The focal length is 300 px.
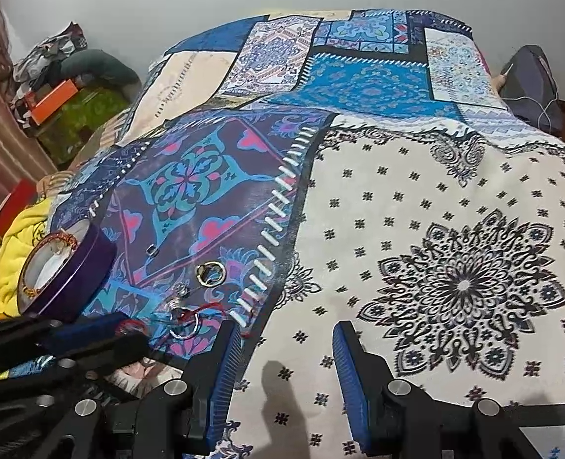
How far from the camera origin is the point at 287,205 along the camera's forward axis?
0.686ft

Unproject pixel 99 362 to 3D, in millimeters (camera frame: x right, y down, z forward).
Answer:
(-90, 63, 119)

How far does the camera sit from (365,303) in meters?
0.154

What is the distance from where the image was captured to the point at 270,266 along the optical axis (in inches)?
7.69

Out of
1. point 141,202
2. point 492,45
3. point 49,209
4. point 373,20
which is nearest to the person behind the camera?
point 141,202

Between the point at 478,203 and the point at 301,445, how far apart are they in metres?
0.174

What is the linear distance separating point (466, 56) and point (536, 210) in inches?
20.54

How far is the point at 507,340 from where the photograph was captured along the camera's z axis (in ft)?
0.290

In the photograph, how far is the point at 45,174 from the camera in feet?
4.762

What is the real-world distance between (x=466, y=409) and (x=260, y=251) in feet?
0.517

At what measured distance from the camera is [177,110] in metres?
0.549

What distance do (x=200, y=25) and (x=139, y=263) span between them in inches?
59.16

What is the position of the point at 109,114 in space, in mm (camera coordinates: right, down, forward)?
(-1000, -687, 1475)

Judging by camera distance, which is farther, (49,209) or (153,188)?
(49,209)

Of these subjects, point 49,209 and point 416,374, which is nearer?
point 416,374

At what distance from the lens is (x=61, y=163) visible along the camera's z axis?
4.934 ft

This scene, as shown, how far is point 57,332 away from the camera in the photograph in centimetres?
13.1

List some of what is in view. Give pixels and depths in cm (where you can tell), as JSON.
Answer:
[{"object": "yellow cloth", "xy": [15, 245]}, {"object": "bedspread", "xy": [465, 284], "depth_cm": 12.7}]
